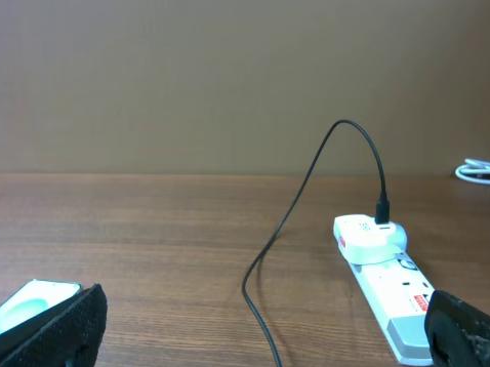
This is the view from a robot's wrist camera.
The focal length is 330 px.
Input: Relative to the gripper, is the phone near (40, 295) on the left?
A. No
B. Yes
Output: B
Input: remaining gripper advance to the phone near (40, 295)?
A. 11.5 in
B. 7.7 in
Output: B
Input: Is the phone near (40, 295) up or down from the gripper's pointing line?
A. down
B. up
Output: A
